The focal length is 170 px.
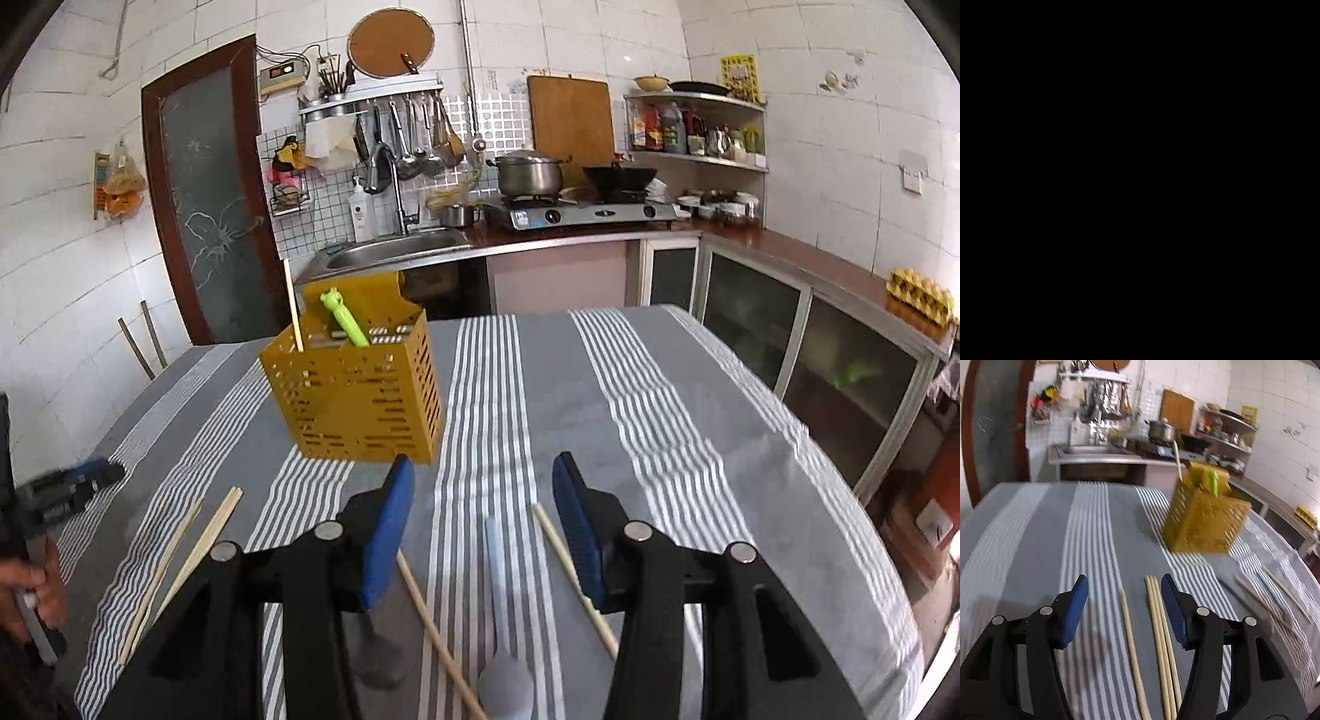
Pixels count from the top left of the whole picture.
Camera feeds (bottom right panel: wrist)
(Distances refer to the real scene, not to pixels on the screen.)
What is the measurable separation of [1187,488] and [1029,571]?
0.937 ft

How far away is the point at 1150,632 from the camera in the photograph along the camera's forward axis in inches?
7.51

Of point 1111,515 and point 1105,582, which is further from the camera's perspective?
point 1111,515

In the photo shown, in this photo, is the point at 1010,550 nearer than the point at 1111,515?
Yes

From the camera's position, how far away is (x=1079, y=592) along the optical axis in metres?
0.097

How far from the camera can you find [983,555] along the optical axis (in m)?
0.197

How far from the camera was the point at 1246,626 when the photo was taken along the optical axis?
0.064m

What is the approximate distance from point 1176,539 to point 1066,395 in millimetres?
1243

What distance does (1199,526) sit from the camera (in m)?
0.299

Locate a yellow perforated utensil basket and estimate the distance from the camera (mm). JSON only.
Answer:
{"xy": [1204, 524], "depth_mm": 296}

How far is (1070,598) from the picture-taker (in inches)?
3.33

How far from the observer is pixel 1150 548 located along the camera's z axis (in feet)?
1.045

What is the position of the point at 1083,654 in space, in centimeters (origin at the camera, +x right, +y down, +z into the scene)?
(-5.9, 12.7, 15.0)

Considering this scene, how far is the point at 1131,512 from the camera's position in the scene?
16.02 inches

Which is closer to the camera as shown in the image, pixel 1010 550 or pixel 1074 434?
pixel 1010 550

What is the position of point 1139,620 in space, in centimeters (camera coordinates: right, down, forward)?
(0.0, 10.3, 20.1)

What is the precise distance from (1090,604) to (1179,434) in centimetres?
179.6

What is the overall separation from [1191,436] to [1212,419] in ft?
2.228
